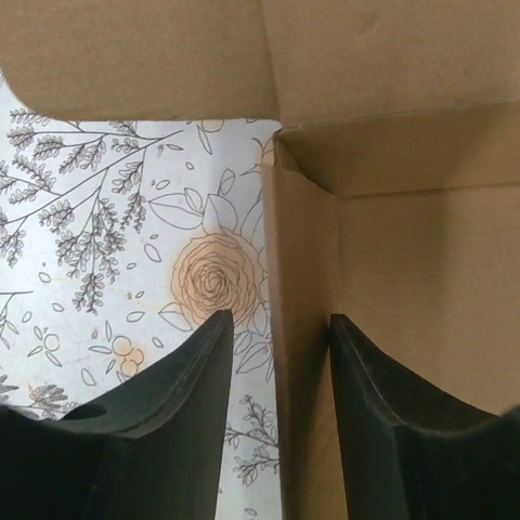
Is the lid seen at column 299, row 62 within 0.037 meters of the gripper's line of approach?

no

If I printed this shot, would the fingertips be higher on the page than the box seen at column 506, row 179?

No.

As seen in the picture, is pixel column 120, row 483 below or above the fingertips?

Pixel column 120, row 483 appears below the fingertips in the picture.

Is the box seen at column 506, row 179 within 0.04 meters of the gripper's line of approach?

no

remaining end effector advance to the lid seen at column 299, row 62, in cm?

Around 1.9 centimeters to go.

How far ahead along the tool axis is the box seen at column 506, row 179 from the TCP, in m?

Something like 0.037 meters.

